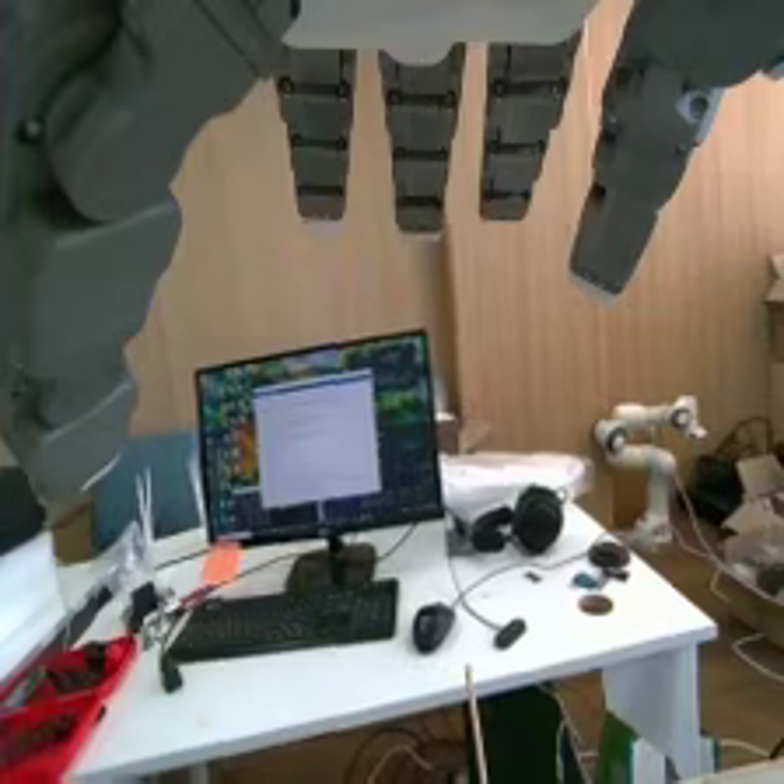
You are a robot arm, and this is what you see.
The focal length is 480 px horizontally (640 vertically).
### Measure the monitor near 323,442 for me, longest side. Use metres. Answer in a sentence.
The maximum extent of the monitor near 323,442 is roughly 0.546m.

